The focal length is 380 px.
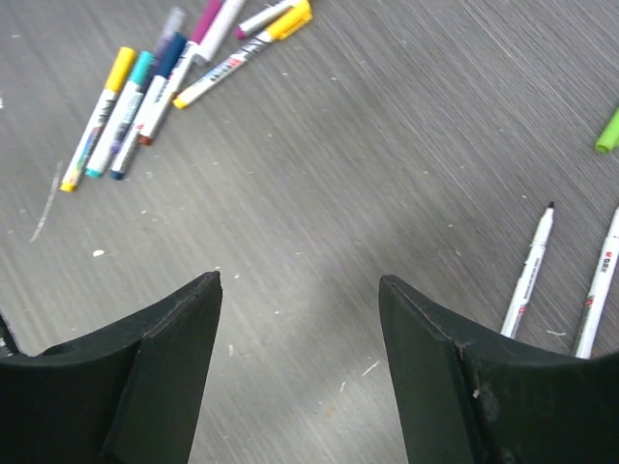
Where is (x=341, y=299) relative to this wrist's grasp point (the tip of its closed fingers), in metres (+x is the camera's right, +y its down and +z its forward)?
(0.032, 0.032, 0.152)

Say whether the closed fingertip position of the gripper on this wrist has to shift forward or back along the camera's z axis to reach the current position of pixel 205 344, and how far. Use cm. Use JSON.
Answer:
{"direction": "back", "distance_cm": 2.1}

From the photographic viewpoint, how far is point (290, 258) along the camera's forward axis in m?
0.311

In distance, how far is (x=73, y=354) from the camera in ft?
0.229

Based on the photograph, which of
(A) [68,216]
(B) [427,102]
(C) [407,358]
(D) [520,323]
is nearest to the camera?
(C) [407,358]

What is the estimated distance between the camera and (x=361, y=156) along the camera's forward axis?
306mm

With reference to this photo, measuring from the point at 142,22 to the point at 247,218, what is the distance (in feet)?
0.698

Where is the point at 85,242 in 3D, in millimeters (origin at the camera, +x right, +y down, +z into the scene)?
(-200, 5, 345)

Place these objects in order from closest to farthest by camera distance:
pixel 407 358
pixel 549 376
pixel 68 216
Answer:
pixel 549 376
pixel 407 358
pixel 68 216

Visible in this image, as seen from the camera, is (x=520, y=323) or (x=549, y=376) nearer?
(x=549, y=376)

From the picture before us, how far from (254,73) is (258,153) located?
0.231 feet

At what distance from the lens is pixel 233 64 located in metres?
0.324

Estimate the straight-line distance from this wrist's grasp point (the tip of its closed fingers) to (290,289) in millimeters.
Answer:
162

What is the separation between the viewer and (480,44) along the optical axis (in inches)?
11.67

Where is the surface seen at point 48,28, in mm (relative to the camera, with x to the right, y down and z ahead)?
(-250, -203, 367)

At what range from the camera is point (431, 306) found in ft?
0.345

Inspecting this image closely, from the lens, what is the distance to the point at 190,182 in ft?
1.084

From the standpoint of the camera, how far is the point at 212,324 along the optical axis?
13.9 centimetres

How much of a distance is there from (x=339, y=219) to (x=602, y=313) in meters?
0.200

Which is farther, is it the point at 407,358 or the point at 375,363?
the point at 375,363

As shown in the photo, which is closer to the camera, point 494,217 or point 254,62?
point 494,217

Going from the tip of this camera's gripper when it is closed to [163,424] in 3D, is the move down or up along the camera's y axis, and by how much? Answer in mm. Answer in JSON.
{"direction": "down", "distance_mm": 28}

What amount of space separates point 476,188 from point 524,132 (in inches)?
2.17

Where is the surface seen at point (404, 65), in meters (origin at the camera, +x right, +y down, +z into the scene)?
(0.081, -0.138, 0.305)

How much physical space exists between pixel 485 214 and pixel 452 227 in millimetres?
26

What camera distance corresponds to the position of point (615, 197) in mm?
272

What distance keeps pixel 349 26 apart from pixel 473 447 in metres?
0.325
